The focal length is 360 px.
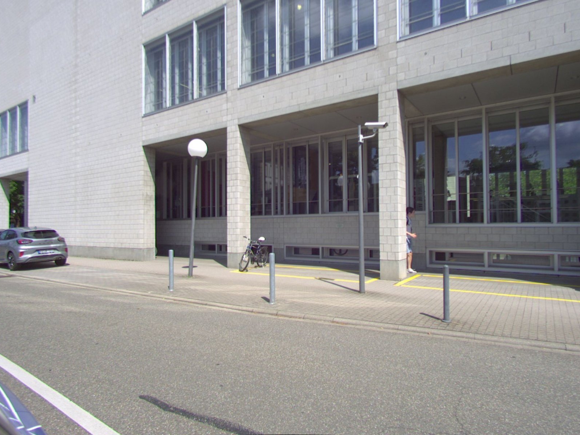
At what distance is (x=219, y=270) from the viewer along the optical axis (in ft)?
40.3

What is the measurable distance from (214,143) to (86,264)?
7651 mm

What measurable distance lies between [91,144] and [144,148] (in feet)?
13.4

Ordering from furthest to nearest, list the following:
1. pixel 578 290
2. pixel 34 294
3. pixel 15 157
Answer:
pixel 15 157 → pixel 34 294 → pixel 578 290

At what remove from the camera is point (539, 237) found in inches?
372

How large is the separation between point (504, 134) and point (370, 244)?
291 inches

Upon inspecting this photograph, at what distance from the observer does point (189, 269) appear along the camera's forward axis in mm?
12752

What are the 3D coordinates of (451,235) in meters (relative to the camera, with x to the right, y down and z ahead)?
(4.76, 0.53, 10.67)

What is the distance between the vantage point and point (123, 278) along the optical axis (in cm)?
1101

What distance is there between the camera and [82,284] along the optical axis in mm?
10195

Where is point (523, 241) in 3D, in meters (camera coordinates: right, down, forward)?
(6.27, 0.63, 9.69)

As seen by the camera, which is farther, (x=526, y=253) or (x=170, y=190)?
(x=170, y=190)

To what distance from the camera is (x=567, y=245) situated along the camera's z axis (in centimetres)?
912

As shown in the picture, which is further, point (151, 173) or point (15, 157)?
point (15, 157)

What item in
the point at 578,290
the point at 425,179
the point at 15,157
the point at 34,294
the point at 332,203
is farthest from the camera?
the point at 15,157

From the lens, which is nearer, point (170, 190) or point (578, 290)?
point (578, 290)

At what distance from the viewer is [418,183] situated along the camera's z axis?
472 inches

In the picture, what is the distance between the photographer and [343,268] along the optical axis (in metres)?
12.3

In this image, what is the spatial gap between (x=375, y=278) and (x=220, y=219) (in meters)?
8.82

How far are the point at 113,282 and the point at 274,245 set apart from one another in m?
5.98

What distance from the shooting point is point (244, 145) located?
1237cm

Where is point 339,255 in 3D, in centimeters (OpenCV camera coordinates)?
(185, 135, 1338)

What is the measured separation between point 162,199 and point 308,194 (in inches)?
333
